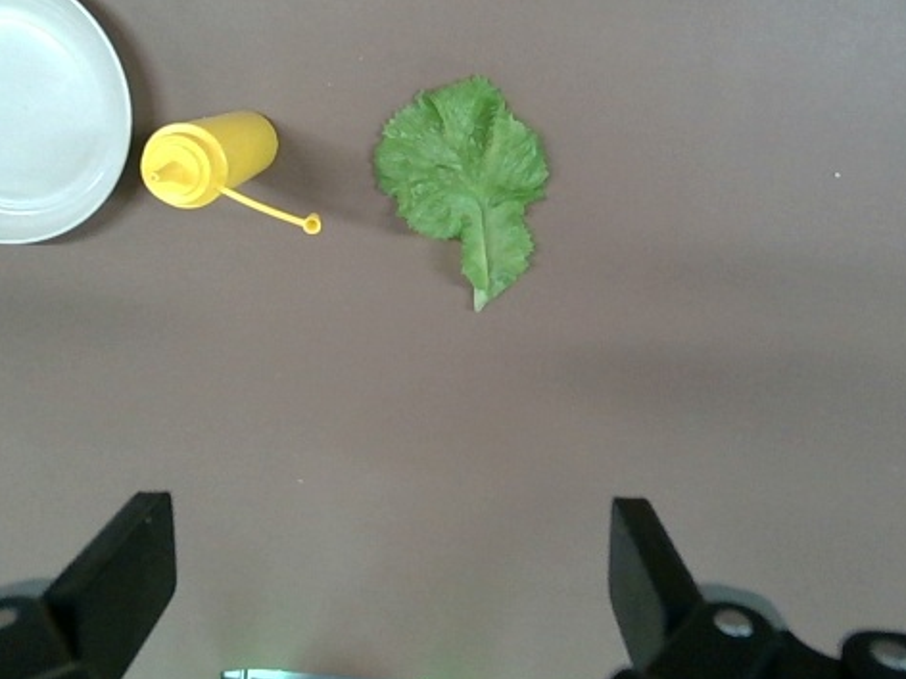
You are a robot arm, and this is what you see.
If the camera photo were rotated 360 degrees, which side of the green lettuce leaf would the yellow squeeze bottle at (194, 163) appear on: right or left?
left
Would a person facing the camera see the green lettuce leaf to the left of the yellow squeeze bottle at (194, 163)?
yes
